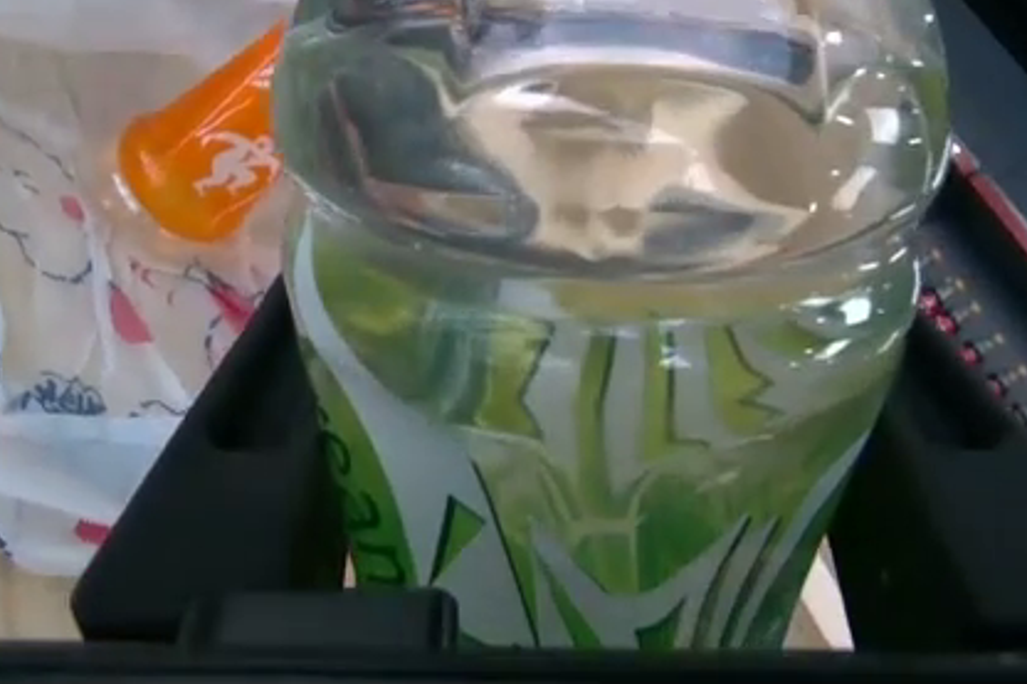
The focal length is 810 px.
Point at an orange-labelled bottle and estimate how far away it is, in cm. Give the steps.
Location: (193, 151)
Endpoints: (187, 89), (258, 197)
Apparent span = sqrt((258 - 187)**2 + (197 - 89)**2) = 129 px
Physical span ~ 5.5 cm
Distance from the camera = focal length * physical span / apparent span = 810 * 5.5 / 129 = 34.5 cm
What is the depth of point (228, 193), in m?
0.36
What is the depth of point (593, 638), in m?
0.08
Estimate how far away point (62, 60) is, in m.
0.37
